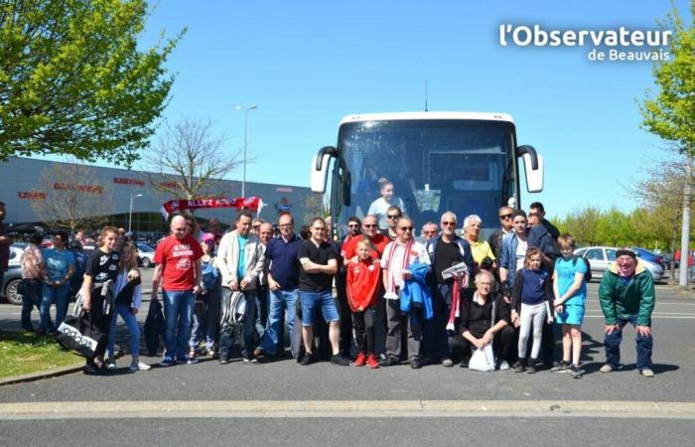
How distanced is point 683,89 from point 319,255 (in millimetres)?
14056

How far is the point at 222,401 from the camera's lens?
22.0ft

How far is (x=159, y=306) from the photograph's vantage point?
932 cm

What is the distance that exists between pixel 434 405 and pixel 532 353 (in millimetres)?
2271

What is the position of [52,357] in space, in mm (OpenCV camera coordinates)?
(-3800, 1718, 8867)

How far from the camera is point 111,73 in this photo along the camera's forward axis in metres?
9.87

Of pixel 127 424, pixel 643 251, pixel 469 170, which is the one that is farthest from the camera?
pixel 643 251

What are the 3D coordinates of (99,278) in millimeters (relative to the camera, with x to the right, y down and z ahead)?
(-2928, 651, 8148)

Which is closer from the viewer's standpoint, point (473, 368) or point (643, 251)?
point (473, 368)

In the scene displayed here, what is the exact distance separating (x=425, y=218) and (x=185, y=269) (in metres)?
3.37

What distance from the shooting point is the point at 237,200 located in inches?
507

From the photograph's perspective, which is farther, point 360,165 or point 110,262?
point 360,165

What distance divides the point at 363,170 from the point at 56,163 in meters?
46.0

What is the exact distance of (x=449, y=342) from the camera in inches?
349

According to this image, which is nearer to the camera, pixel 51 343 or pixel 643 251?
pixel 51 343

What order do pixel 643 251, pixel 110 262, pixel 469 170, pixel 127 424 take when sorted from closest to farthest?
1. pixel 127 424
2. pixel 110 262
3. pixel 469 170
4. pixel 643 251

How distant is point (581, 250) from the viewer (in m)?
31.4

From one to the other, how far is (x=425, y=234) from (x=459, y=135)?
5.97 feet

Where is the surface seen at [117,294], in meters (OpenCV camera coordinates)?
(-2.80, 0.86, 8.38)

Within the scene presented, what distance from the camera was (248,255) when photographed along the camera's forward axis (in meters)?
8.99

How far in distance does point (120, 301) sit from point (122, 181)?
58022 mm

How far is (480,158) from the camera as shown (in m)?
9.82

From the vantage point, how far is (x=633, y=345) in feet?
35.5
